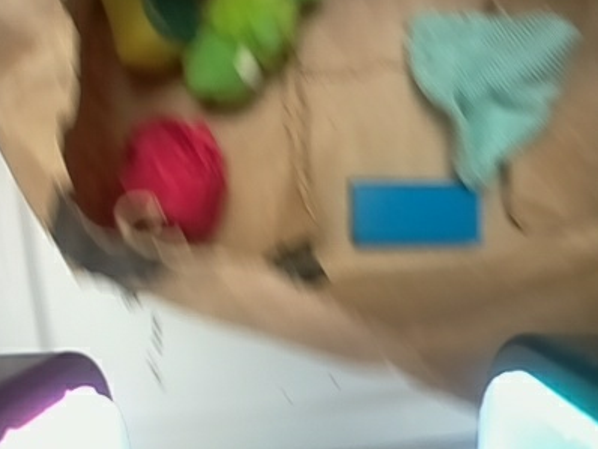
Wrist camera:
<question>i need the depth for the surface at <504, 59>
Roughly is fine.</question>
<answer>~22 cm</answer>
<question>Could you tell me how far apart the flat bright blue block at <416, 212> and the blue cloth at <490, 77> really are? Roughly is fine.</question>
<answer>~7 cm</answer>
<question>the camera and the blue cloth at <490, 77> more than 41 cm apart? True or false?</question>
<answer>false</answer>
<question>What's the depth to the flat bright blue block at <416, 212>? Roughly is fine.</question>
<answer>~24 cm</answer>
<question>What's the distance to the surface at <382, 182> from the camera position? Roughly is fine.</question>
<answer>~24 cm</answer>
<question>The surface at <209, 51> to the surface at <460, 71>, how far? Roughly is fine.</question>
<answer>~12 cm</answer>
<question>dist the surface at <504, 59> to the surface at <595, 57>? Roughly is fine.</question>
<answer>~6 cm</answer>
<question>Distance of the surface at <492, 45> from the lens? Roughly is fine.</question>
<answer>~23 cm</answer>
